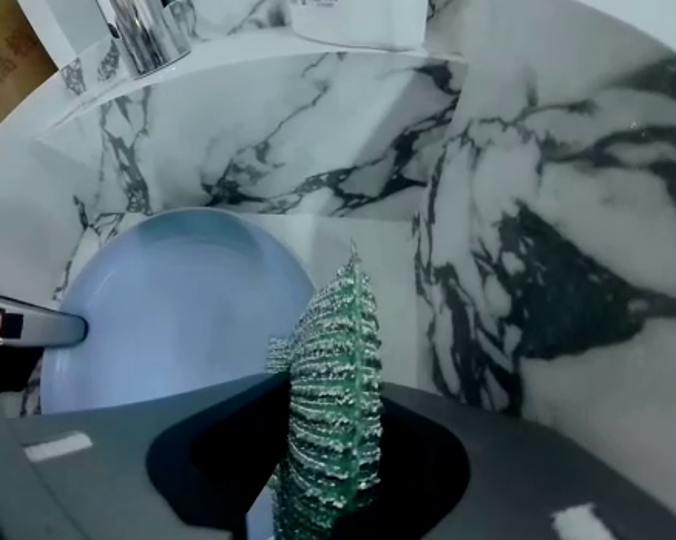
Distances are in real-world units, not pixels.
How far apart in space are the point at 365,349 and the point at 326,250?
0.411 ft

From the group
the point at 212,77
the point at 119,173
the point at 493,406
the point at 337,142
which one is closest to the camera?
the point at 493,406

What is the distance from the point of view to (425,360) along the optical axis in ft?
0.434

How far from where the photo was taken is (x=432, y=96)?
9.8 centimetres

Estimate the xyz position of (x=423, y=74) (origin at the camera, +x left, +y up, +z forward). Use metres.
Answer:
(-0.043, 0.092, 0.088)

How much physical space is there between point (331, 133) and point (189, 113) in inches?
3.55

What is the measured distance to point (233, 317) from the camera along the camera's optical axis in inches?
6.18

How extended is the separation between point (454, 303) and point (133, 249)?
0.242 m

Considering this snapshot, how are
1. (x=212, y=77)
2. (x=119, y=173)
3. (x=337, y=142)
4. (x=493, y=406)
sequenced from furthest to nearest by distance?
(x=119, y=173)
(x=337, y=142)
(x=212, y=77)
(x=493, y=406)

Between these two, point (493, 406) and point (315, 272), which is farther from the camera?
point (315, 272)

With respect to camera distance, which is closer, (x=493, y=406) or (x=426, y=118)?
(x=493, y=406)

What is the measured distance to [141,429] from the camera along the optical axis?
41 mm

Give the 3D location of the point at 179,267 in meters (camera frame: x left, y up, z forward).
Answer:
(0.131, 0.001, 0.169)

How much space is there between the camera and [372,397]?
0.223 feet

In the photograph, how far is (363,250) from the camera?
0.186 m

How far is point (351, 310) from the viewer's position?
73mm

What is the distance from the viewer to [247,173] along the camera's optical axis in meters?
0.158

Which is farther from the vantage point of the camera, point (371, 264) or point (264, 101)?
point (371, 264)

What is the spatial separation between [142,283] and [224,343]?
0.320 feet

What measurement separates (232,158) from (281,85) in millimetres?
68

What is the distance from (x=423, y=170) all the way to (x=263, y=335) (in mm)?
155

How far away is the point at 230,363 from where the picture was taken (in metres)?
0.145

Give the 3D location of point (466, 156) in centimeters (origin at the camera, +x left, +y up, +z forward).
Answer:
(-6.1, 5.2, 9.5)
